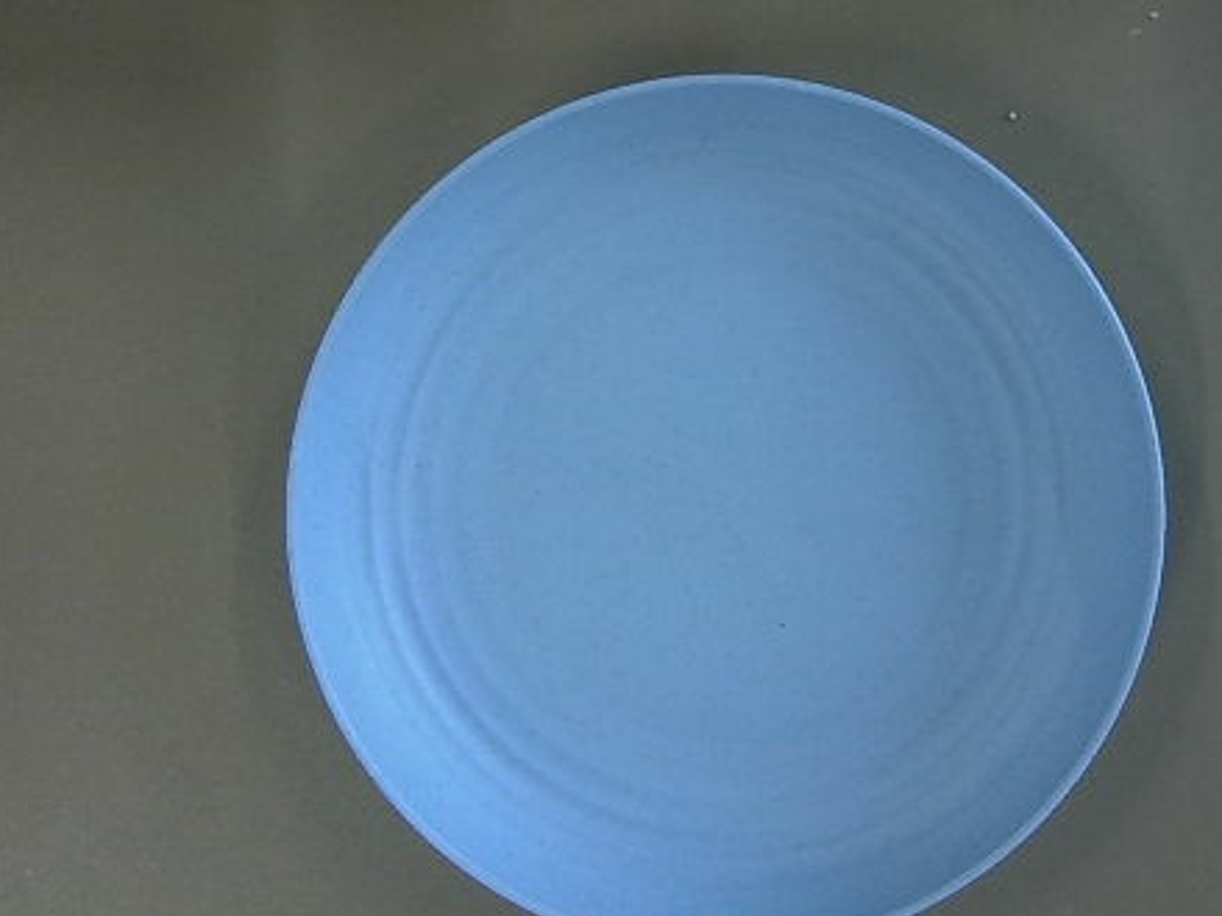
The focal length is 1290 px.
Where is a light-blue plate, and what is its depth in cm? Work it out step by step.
Position in the image: (727, 496)
Edge pixels: (290, 515), (1162, 515)
Apparent size = 1162 - 290 = 872 px
True size: about 22.8 cm
Depth = focal length * true size / apparent size = 1290 * 22.8 / 872 = 33.7 cm
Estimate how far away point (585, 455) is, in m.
0.356
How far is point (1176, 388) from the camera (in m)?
0.359
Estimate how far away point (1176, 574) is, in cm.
35.7
